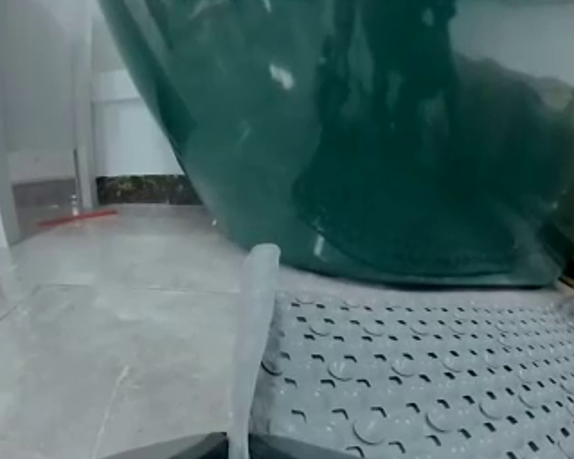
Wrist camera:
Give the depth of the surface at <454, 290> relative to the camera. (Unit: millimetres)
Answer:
Approx. 387 millimetres
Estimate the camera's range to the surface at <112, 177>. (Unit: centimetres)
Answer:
Approx. 76.6 centimetres
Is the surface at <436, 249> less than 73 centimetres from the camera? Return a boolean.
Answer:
True
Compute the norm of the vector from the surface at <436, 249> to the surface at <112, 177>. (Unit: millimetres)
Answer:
Approx. 865 millimetres
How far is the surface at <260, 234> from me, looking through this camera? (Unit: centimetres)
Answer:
Approx. 37.8 centimetres
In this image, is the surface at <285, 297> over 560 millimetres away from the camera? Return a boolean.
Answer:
False
